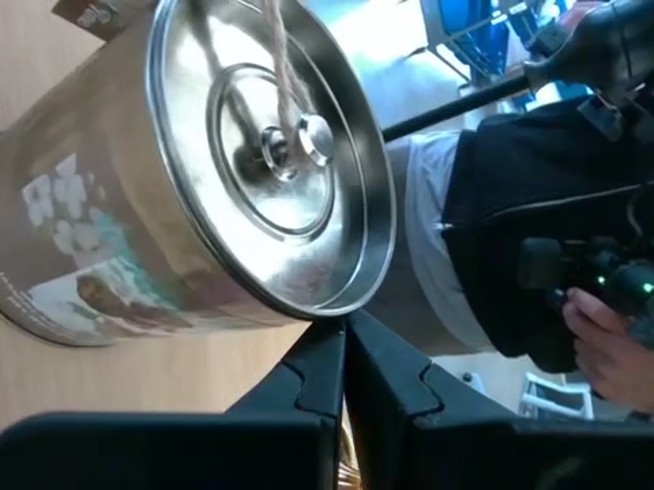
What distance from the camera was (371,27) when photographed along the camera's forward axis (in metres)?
2.49

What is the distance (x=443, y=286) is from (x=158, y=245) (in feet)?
2.38

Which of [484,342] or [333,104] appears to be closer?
[333,104]

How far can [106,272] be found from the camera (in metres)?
0.09

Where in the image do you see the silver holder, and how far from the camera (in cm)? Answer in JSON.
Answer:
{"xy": [185, 177], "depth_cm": 7.2}

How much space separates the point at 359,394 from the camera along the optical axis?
83 mm

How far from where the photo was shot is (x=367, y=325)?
0.09 m

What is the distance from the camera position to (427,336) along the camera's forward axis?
0.85m

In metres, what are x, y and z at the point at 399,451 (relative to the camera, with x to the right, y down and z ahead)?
(0.010, 0.029, 0.062)

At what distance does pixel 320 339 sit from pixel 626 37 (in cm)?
12.5

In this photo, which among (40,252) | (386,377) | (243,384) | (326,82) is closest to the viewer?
(386,377)

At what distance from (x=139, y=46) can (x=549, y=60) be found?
0.13m

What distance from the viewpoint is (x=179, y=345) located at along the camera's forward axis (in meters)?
0.17

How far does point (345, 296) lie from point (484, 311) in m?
0.70

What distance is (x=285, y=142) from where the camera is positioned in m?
0.10

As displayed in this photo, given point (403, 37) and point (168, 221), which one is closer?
point (168, 221)

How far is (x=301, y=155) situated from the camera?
95mm

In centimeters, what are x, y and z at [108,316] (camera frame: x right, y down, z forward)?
(-5.2, 1.7, 10.1)
